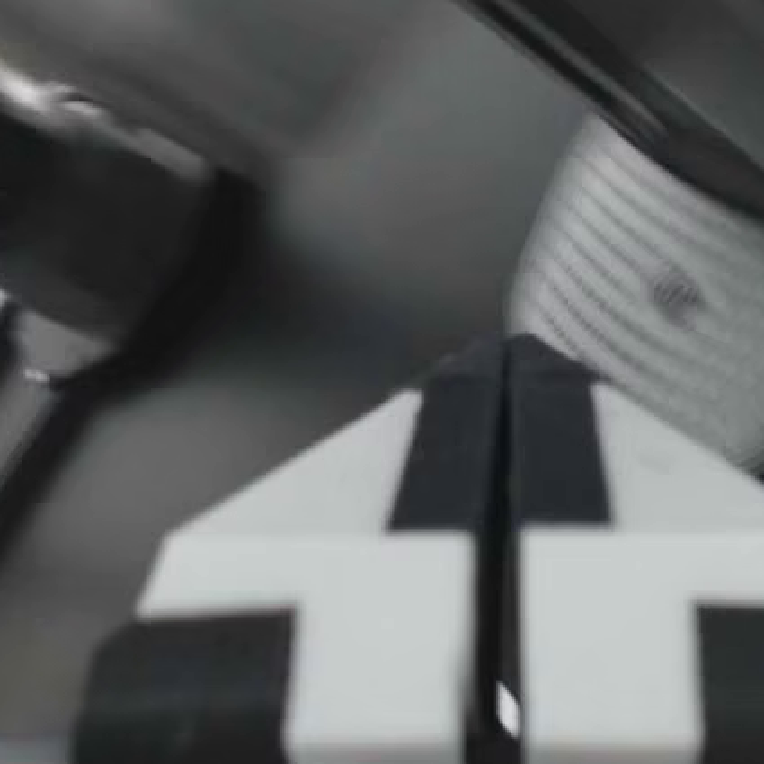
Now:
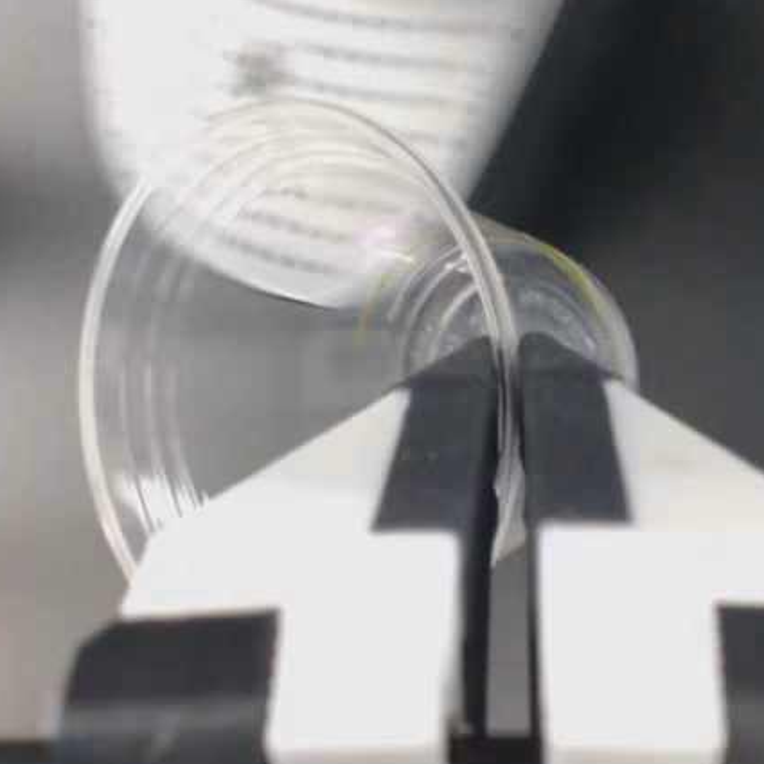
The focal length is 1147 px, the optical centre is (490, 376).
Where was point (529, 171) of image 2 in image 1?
out of view
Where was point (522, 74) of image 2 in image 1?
out of view
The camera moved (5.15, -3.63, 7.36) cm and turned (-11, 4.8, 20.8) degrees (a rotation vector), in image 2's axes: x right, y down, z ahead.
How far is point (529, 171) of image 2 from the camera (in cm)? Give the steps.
In image 1: out of view, so can't triangulate
Depth by eye ≈ 27.3 cm
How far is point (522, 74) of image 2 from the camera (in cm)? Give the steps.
In image 1: out of view, so can't triangulate
Depth by eye ≈ 26.5 cm
